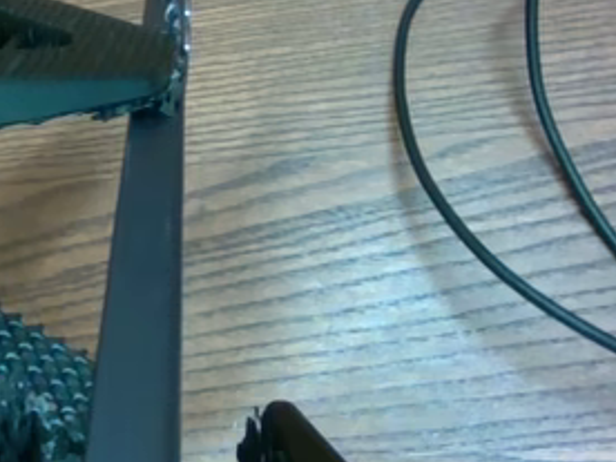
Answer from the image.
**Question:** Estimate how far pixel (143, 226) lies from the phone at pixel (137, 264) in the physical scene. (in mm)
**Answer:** 6 mm

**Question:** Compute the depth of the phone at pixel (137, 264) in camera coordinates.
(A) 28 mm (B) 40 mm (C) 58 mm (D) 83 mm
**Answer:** D

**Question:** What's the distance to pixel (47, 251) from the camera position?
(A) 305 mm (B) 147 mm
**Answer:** A

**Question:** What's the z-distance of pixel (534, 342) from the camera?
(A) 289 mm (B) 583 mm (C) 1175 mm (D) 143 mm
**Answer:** A

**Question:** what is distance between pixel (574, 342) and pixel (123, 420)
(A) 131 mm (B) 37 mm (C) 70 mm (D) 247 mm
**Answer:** D

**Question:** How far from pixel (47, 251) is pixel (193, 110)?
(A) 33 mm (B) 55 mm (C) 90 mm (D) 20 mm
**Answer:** C

